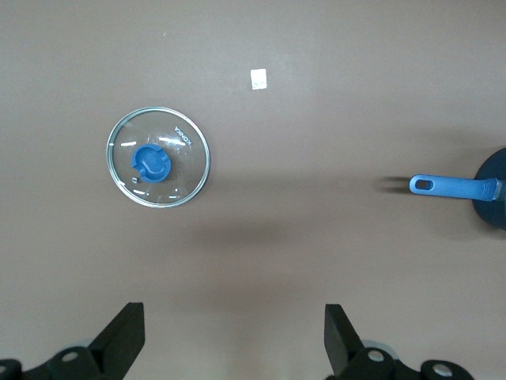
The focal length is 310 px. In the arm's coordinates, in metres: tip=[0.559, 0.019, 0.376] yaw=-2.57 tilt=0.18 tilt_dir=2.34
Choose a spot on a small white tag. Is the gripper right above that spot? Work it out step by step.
Small white tag: pixel (259, 78)
Where the gripper would land: (241, 170)
Gap right in the picture ≈ 0.034 m
Gap up in the picture ≈ 0.154 m
Picture right, in the arm's axes = (cos(yaw), sin(yaw)) = (cos(-2.57), sin(-2.57)) = (-0.841, -0.541)
Picture up, in the arm's axes = (-sin(yaw), cos(yaw)) = (0.541, -0.841)
Move = gap right × picture right + gap up × picture up = 0.034 × (-0.841, -0.541) + 0.154 × (0.541, -0.841) = (0.055, -0.148) m
Target = tip + move = (0.559, 0.019) + (0.055, -0.148) = (0.614, -0.129) m
Length of the move = √(0.055² + (-0.148)²) = 0.158 m
Lined up (within 0.02 m)? 0.158 ≥ 0.02, so no
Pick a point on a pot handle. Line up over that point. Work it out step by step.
Pot handle: pixel (451, 186)
Where the gripper would land: (241, 170)
Gap right in the picture ≈ 0.328 m
Gap up in the picture ≈ -0.016 m
Picture right, in the arm's axes = (cos(yaw), sin(yaw)) = (cos(-2.57), sin(-2.57)) = (-0.841, -0.541)
Picture up, in the arm's axes = (-sin(yaw), cos(yaw)) = (0.541, -0.841)
Move = gap right × picture right + gap up × picture up = 0.328 × (-0.841, -0.541) + (-0.016) × (0.541, -0.841) = (-0.285, -0.164) m
Target = tip + move = (0.559, 0.019) + (-0.285, -0.164) = (0.274, -0.145) m
Length of the move = √((-0.285)² + (-0.164)²) = 0.329 m
Lined up to begin with (within 0.02 m)? 0.329 ≥ 0.02, so no
